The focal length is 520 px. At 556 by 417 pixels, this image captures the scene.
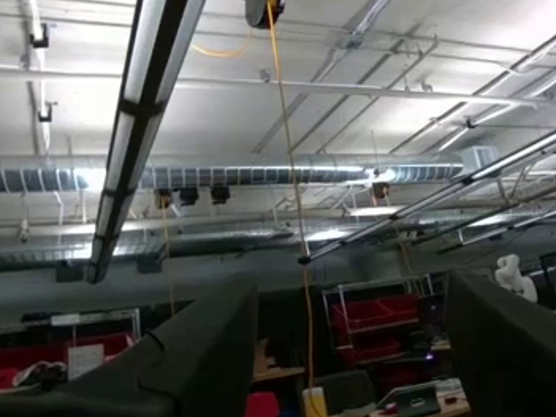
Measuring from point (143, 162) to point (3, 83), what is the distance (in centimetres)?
112.1

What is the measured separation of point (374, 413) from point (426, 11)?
2.303m

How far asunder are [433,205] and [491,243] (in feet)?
2.691

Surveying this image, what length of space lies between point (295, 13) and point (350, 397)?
7.272 ft

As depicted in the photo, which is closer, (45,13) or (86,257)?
(45,13)

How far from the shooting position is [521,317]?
0.078 metres

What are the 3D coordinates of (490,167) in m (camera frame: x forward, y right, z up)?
(4.635, 1.961, 0.381)

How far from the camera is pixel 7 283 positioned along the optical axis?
5250mm

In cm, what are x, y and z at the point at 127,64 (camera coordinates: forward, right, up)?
(195.1, -56.7, 54.5)

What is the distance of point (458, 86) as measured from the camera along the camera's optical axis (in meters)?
3.868

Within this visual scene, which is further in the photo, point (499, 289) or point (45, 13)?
point (45, 13)

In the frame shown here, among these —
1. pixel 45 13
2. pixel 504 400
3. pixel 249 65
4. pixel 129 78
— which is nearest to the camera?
pixel 504 400

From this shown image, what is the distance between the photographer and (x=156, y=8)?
1.588 metres

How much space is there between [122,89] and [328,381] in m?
1.981

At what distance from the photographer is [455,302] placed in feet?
0.316

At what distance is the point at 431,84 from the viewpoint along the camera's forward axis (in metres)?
3.799

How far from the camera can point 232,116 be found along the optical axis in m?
3.825

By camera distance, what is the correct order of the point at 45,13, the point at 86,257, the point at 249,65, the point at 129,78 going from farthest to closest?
the point at 86,257, the point at 249,65, the point at 45,13, the point at 129,78

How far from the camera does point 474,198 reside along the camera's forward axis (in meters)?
5.434

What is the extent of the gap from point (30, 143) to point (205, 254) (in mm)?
2172

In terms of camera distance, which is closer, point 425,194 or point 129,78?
point 129,78

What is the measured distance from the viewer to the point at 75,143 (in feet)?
12.710

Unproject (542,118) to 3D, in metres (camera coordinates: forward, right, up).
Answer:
(4.520, 2.402, 0.820)
